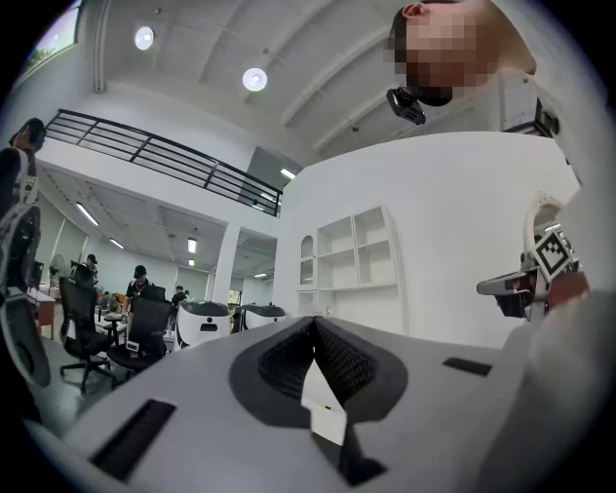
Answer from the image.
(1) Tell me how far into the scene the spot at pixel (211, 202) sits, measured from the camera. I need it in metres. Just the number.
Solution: 2.11
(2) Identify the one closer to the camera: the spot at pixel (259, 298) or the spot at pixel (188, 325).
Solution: spot at pixel (188, 325)
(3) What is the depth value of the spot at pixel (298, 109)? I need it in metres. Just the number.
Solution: 3.35
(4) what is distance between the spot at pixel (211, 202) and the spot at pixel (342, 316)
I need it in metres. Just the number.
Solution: 2.52
